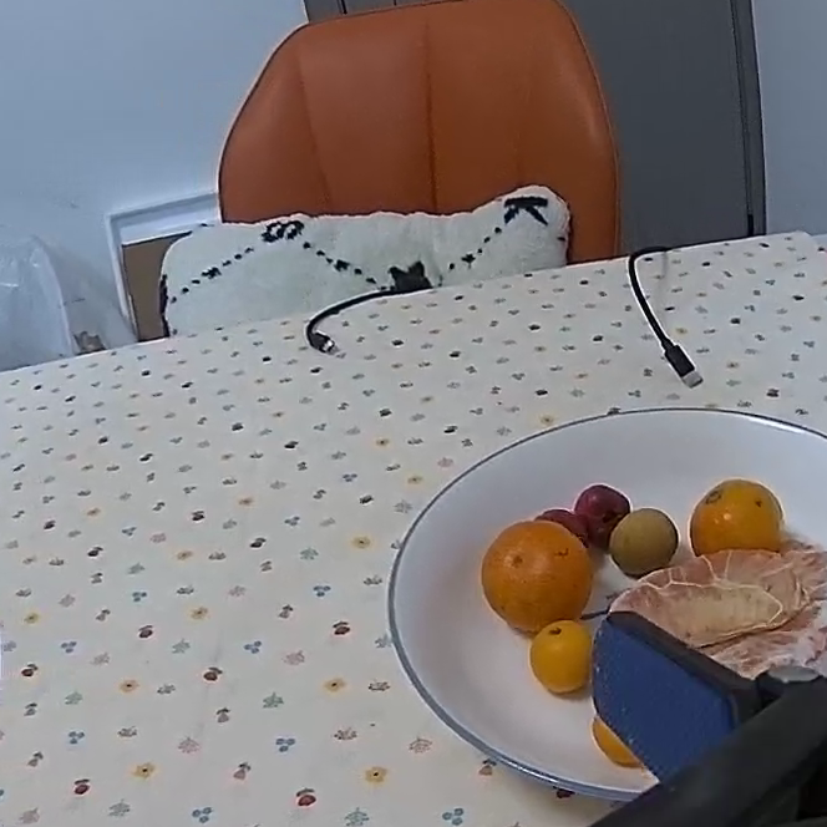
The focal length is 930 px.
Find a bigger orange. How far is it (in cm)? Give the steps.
Location: (536, 574)
Endpoints: (483, 593), (590, 554)
Size in the image = √((590 - 483)² + (593 - 554)²) = 114 px
Actual size ≈ 4.3 cm
Depth = focal length · actual size / size in the image = 930 · 4.3 / 114 = 35.1 cm
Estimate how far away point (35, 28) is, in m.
1.748
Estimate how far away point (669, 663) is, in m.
0.104
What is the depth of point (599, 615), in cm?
34.5
